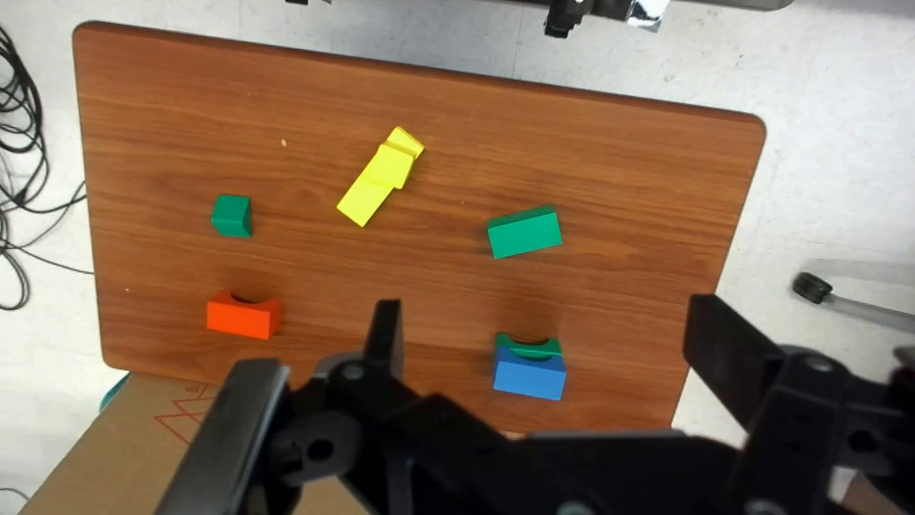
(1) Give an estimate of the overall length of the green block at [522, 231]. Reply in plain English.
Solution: The estimated length of the green block at [522, 231] is 5.7 cm.
